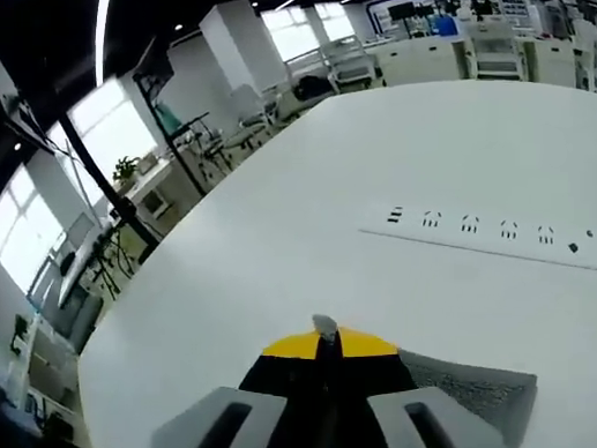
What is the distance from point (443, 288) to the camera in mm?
173

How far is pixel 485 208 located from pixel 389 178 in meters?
0.141

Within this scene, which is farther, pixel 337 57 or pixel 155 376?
pixel 337 57

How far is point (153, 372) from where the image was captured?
240mm

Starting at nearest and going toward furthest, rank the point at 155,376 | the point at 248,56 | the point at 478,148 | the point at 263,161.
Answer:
the point at 155,376, the point at 478,148, the point at 263,161, the point at 248,56

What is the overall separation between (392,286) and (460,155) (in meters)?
0.227

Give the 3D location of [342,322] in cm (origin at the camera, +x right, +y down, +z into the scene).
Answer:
(3.7, 8.5, 19.7)

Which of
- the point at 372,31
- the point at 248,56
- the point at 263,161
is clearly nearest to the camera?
the point at 263,161

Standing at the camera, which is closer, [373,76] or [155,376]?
[155,376]

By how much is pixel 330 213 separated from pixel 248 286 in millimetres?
140

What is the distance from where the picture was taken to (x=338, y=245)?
0.879ft

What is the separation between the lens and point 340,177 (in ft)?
1.227

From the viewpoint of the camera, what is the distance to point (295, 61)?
2332mm

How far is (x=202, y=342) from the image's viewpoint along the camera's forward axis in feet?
0.815

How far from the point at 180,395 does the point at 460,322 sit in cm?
28.6

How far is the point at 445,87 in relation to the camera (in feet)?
1.648

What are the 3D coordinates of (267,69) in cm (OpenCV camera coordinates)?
(-61.0, -270.7, 368.7)

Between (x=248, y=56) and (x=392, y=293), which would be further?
(x=248, y=56)

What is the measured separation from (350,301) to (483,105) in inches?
18.88

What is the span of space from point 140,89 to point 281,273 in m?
1.742

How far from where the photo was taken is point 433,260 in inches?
7.73

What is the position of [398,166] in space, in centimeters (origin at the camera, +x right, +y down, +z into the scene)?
(14.3, -8.3, 32.5)

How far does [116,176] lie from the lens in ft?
7.500
